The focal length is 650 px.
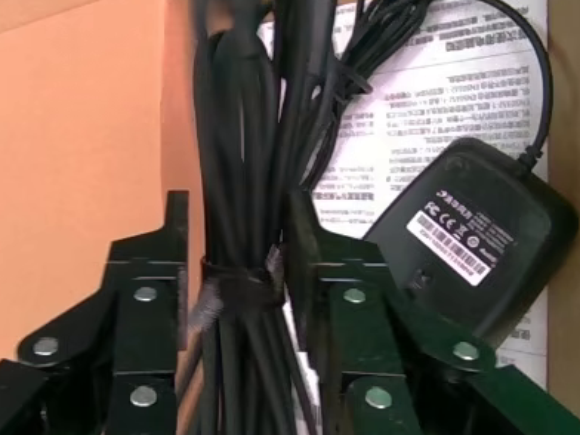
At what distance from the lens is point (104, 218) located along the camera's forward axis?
1.077 feet

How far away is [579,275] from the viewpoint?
227 mm

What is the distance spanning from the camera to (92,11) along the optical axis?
1.059 feet

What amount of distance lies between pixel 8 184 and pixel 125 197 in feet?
0.37

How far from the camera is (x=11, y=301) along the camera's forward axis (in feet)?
1.28

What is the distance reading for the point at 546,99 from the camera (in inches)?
8.73

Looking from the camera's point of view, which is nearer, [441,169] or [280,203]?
[280,203]

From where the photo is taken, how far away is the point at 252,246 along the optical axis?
0.15 m

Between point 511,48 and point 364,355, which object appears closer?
point 364,355

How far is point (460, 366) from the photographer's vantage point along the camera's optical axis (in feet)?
0.35

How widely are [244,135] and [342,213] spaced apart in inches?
5.36

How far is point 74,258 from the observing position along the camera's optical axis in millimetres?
347

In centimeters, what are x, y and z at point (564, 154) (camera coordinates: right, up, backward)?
(9.0, 2.1, -22.7)

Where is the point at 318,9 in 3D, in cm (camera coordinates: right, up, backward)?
(0.6, 4.9, -15.2)

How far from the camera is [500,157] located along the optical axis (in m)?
0.22

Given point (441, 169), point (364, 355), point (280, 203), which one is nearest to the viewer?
point (364, 355)

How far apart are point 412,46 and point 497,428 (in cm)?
18.5

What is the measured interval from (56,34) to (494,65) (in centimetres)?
23.1

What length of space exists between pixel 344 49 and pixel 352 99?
0.82 inches

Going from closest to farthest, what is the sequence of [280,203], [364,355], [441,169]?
[364,355] → [280,203] → [441,169]

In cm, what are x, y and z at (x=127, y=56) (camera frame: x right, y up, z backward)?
(-8.0, 7.9, -30.9)

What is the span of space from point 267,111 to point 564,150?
12.4 centimetres
